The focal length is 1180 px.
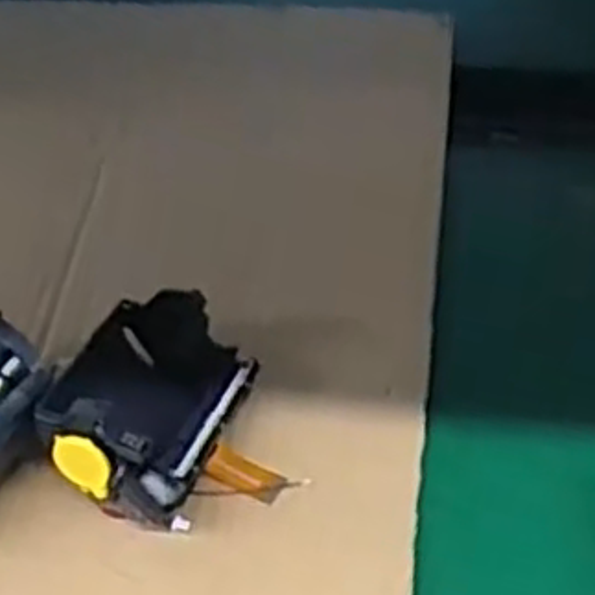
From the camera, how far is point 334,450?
16.20 inches

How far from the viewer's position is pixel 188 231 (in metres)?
0.501

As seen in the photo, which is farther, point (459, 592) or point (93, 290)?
point (93, 290)

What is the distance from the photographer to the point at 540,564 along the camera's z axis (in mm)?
380

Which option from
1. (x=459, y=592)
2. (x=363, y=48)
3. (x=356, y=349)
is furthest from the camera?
(x=363, y=48)

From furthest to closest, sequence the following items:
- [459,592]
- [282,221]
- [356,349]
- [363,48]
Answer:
1. [363,48]
2. [282,221]
3. [356,349]
4. [459,592]

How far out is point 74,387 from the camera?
386mm

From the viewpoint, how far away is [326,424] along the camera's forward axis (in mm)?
418

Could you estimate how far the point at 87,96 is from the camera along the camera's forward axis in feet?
1.783

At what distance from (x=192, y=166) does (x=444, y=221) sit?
116 mm

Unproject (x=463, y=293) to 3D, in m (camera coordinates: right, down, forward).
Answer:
(0.065, -0.001, 0.462)

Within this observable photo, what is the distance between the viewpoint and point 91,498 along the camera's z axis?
38.9 cm

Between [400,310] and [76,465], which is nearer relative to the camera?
[76,465]

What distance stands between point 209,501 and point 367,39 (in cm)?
26.4

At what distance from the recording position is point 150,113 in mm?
542

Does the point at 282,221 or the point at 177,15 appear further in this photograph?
the point at 177,15

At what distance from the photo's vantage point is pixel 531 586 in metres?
0.374

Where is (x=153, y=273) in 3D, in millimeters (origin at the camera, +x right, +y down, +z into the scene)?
(-58, -10, 480)

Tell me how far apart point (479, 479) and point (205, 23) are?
0.284 meters

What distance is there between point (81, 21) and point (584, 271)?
0.269 metres

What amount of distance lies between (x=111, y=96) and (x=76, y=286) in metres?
0.112

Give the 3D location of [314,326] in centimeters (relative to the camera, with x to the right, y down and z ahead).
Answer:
(0.6, 1.1, 45.3)

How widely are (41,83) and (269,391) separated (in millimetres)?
206
